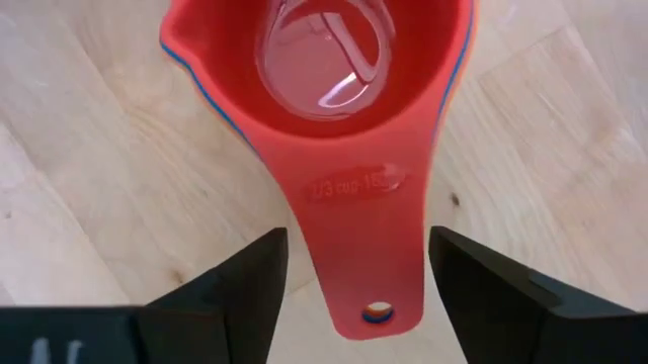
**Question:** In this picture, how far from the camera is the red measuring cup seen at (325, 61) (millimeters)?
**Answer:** Somewhere near 121 millimeters.

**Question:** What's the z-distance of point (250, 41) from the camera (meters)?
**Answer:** It's roughly 0.114 meters from the lens.

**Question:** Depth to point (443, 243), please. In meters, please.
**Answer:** Estimated at 0.094 meters.

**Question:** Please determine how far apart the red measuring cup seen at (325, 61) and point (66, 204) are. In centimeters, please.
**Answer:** They're about 13.4 centimeters apart.

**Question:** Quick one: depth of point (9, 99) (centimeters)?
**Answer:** Approximately 14.5 centimeters.

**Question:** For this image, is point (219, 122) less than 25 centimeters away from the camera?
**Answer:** yes

